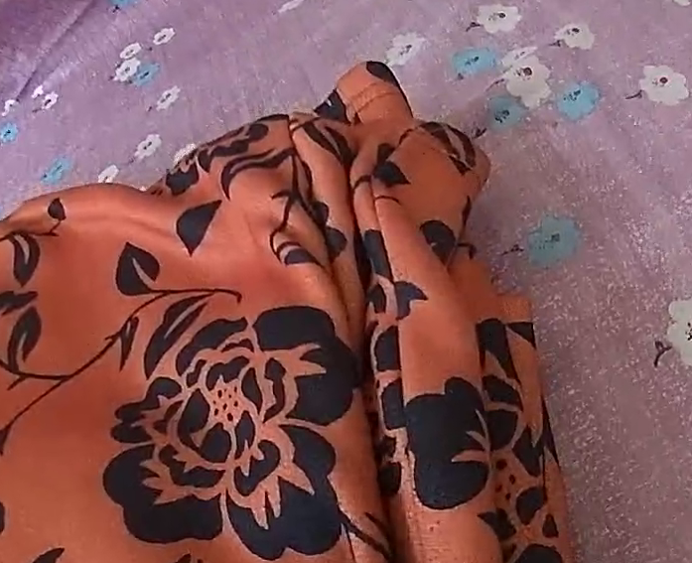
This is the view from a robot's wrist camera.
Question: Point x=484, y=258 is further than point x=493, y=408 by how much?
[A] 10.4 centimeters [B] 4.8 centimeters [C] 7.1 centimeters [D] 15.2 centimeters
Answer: C

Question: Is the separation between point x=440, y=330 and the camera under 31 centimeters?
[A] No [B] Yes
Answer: B

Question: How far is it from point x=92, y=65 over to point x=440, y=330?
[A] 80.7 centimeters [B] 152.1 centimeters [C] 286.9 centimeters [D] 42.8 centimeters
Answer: D

